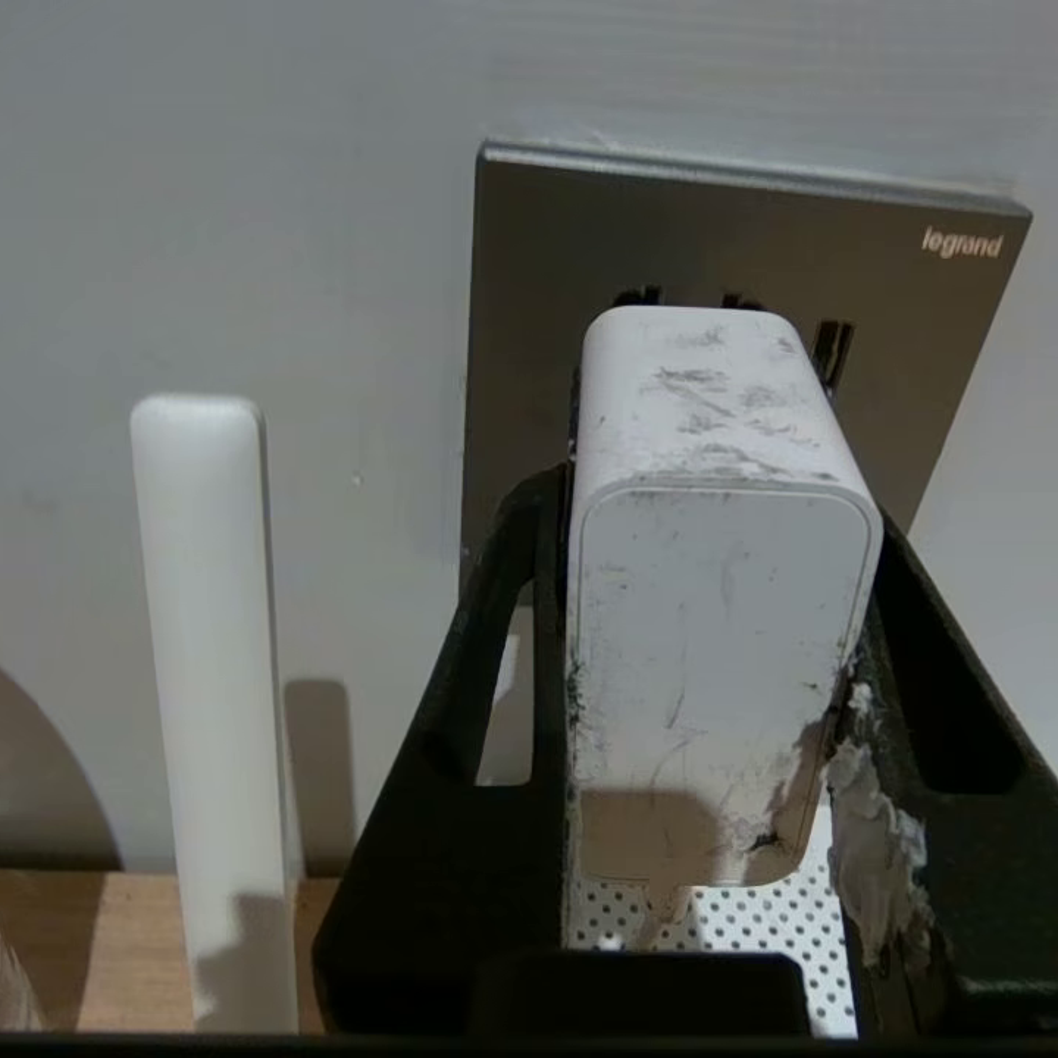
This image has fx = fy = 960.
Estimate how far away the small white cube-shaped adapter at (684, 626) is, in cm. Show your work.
Physical size ≈ 3.0 cm
Edges: (564, 622), (859, 633)
Size in the image = √((859 - 564)² + (633 - 622)²) = 295 px
Depth = focal length · physical size / size in the image = 960 · 3.0 / 295 = 9.8 cm
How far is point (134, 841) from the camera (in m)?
0.250
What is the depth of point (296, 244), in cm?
15.5
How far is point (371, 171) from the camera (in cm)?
14.8
